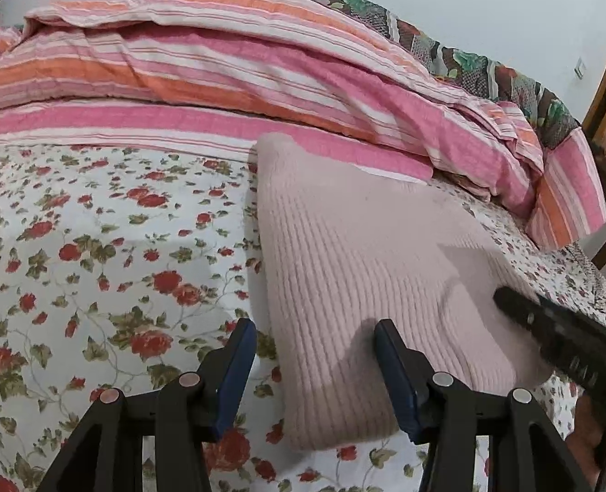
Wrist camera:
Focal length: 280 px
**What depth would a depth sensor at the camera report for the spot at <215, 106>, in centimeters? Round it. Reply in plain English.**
The picture puts the spot at <215, 106> at a depth of 35 cm.

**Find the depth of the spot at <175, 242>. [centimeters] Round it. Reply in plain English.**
The spot at <175, 242> lies at roughly 19 cm from the camera.

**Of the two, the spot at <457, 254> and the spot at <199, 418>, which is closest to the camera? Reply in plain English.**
The nearer to the camera, of the spot at <457, 254> and the spot at <199, 418>, is the spot at <199, 418>.

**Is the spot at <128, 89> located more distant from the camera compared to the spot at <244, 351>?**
Yes

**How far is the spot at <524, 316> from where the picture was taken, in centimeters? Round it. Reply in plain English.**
From the lens, the spot at <524, 316> is about 13 cm away.

